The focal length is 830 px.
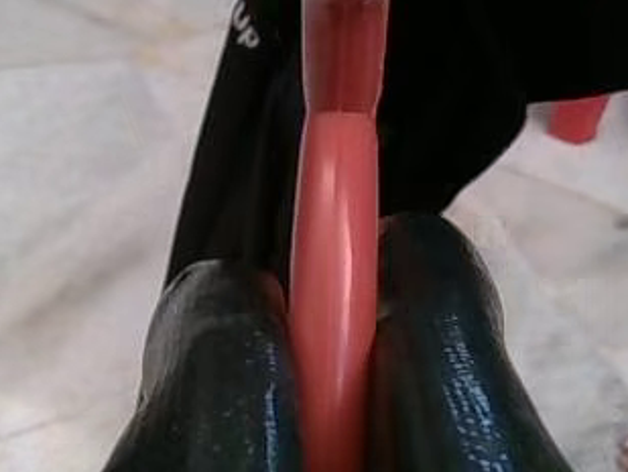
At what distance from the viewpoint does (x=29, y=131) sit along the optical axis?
0.996 m

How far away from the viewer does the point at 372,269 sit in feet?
0.285

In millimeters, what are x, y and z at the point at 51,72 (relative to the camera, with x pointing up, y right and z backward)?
(214, -342, -1051)

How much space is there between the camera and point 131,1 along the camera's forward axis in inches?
44.62

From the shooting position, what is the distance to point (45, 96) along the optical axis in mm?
1028

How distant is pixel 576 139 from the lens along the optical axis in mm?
1124

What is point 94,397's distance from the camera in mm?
836

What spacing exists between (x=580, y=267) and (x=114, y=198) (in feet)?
1.873

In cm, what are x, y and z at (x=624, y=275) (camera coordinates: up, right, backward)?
(-4.9, 37.8, -102.8)

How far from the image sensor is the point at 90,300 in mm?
890

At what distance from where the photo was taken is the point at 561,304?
99.6cm

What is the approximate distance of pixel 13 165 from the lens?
0.967m

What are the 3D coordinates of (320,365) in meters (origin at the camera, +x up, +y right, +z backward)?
(-0.012, 0.001, -0.078)

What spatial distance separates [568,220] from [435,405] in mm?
1047
